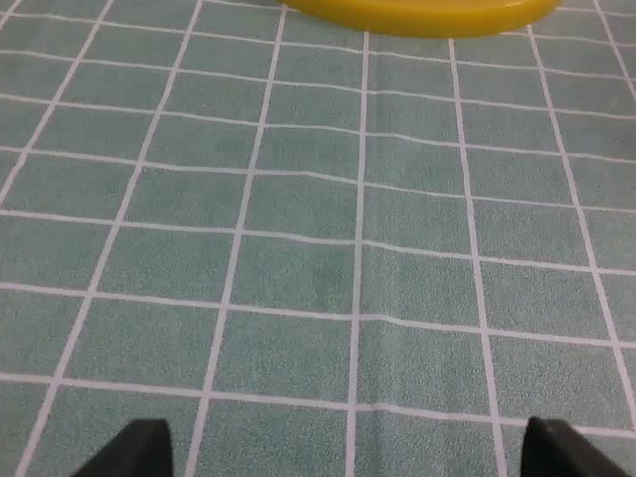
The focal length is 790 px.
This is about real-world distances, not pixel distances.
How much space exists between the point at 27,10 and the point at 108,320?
9.47 inches

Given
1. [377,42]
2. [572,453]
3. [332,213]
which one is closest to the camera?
[572,453]

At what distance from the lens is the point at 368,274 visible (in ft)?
1.024

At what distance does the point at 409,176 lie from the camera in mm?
361

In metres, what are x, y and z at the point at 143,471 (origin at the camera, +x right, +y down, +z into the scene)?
(-0.022, 0.029, 0.099)

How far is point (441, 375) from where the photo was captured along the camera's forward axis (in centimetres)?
27.8

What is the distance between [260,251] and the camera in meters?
0.318

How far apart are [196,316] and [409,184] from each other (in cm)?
12.1

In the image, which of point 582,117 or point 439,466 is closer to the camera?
point 439,466

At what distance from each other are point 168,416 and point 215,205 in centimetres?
10.7

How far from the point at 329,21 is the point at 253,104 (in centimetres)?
9.9

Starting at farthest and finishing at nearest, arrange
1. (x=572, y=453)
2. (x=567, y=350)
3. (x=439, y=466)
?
1. (x=567, y=350)
2. (x=439, y=466)
3. (x=572, y=453)

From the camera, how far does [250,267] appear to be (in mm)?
310

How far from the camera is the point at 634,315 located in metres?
0.306

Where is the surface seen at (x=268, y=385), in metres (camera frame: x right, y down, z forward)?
(-0.017, 0.050, 0.269)

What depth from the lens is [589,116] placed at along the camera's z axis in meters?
0.410

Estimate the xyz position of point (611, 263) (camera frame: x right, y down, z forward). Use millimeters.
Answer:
(121, 10, 327)

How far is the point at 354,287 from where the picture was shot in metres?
0.307

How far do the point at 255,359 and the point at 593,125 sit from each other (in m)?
0.228

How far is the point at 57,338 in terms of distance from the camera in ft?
0.909

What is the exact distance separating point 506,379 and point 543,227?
0.290ft

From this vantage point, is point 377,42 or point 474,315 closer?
point 474,315

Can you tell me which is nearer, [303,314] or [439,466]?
[439,466]
